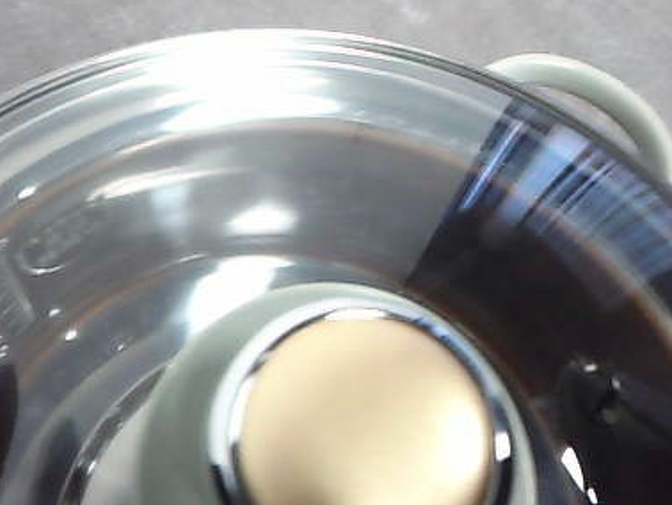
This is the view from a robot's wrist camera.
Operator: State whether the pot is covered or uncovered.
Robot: The pot is covered.
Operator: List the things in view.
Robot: Glass lid, gold-topped knob, pale green handle, grey surface
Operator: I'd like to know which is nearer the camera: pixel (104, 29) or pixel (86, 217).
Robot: Pixel (86, 217).
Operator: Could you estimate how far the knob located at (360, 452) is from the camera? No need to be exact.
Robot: 126 mm.
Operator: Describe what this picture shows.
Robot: A close-up from above of a pot with a shiny glass lid, a gold-topped knob and a pale green side handle, on a grey surface.
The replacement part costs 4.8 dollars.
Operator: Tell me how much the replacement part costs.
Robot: The replacement part costs 4.8 dollars.
